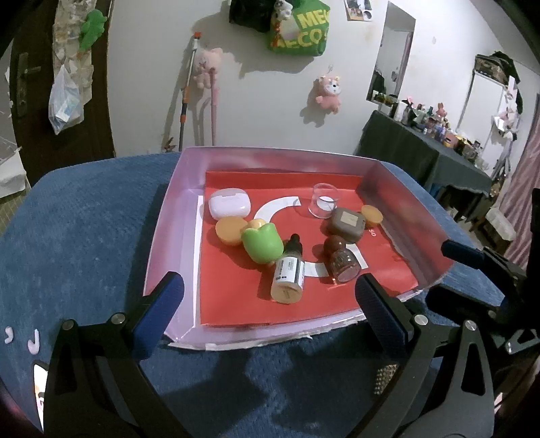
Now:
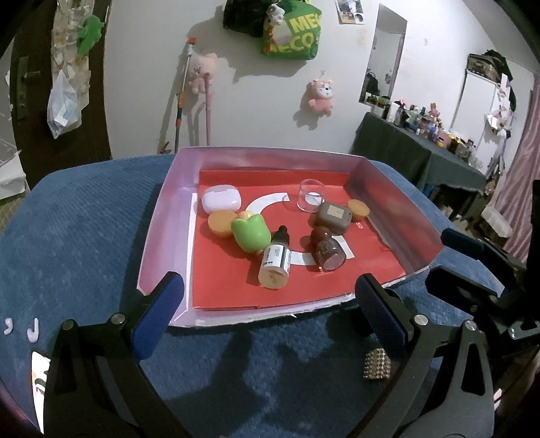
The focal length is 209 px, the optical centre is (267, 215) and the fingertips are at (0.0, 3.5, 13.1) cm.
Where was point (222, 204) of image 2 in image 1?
[231, 209]
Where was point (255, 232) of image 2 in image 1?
[267, 242]
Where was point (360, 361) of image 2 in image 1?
[371, 375]
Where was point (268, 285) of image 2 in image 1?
[281, 300]
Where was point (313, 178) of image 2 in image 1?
[326, 182]
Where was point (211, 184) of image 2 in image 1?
[218, 187]
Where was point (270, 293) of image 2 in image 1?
[283, 308]
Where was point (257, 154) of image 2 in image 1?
[266, 155]
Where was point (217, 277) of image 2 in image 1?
[226, 290]
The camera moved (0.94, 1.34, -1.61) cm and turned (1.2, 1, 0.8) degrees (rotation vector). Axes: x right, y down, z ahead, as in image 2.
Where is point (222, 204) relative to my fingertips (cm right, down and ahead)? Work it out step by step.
Match in image 1: (231, 209)
Lens distortion: too large to triangulate
Depth ≈ 25.6 cm
Right of the camera = (x - centre x) · depth / focal length = (222 - 267) · 25.6 / 209 = -5.5 cm
Down from the camera = (y - centre y) · depth / focal length = (204 - 215) · 25.6 / 209 = -1.3 cm
Offset = (right, down, depth) - fingertips = (-5.5, -1.3, 25.6) - (0.0, 3.5, 13.1) = (-5.5, -4.8, 12.5) cm
Between the fingers? no
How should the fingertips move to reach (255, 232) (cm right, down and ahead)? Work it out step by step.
Match in image 1: (267, 242)
Lens distortion: too large to triangulate
Depth ≈ 21.4 cm
Right of the camera = (x - centre x) · depth / focal length = (255 - 267) · 21.4 / 209 = -1.2 cm
Down from the camera = (y - centre y) · depth / focal length = (232 - 215) · 21.4 / 209 = 1.7 cm
Offset = (right, down, depth) - fingertips = (-1.2, 1.7, 21.4) - (0.0, 3.5, 13.1) = (-1.2, -1.8, 8.3) cm
Between the fingers? no
